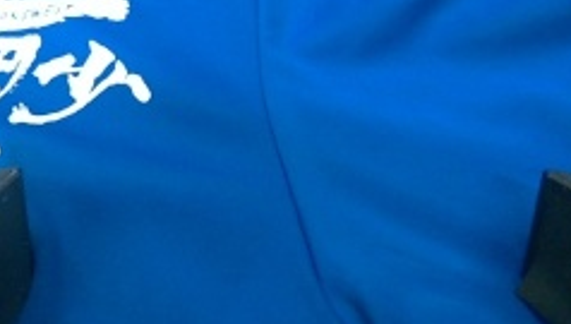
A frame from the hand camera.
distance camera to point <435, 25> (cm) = 11.1
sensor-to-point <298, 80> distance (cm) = 10.0
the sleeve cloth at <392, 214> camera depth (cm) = 9.2
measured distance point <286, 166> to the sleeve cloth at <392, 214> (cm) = 2.0
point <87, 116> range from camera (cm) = 9.4
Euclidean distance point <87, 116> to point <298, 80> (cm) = 4.0
